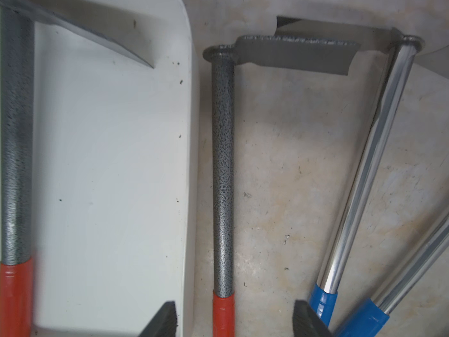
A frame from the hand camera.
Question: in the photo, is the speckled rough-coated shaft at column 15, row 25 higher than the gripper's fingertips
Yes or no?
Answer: Yes.

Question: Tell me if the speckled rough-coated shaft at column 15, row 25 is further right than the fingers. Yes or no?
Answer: no

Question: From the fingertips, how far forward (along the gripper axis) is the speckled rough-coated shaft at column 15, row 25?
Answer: Approx. 15.3 centimetres.

